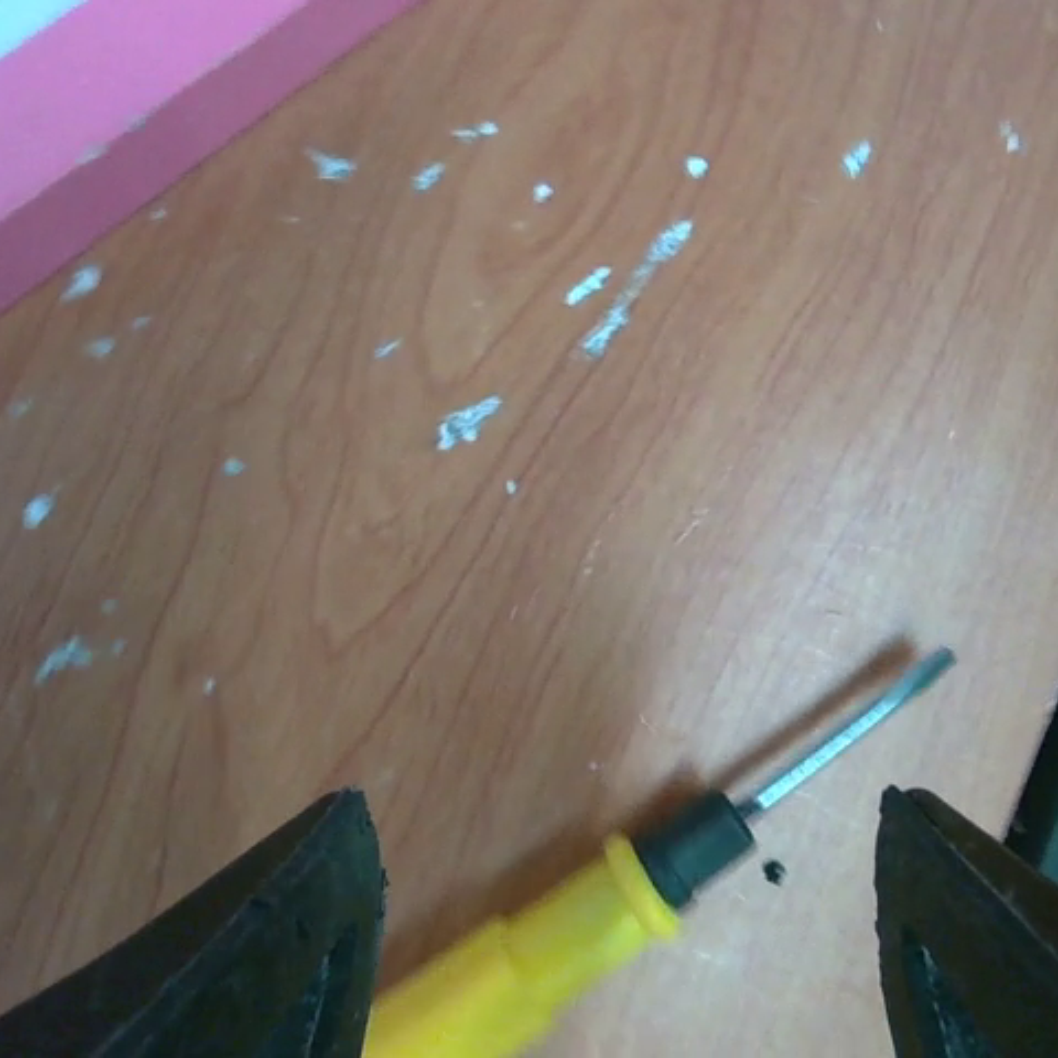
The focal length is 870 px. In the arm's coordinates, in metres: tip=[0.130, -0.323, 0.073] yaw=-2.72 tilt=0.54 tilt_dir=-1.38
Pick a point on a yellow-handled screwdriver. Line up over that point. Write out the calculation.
Yellow-handled screwdriver: pixel (578, 926)
Where the gripper would land: (581, 754)
Offset right in the image ≈ -0.001 m
Offset up in the image ≈ -0.029 m
Image right, in the arm's axes = (cos(yaw), sin(yaw)) = (cos(-2.72), sin(-2.72)) = (-0.912, -0.409)
Image up, in the arm's axes = (-sin(yaw), cos(yaw)) = (0.409, -0.912)
Move = offset right * image right + offset up * image up = -0.001 * (-0.912, -0.409) + (-0.029) * (0.409, -0.912) = (-0.011, 0.027) m
Goal = tip + move = (0.130, -0.323) + (-0.011, 0.027) = (0.119, -0.296) m
Length of the move = sqrt((-0.011)^2 + 0.027^2) = 0.029 m
Already lined up (within 0.02 m)? 0.029 >= 0.02, so no
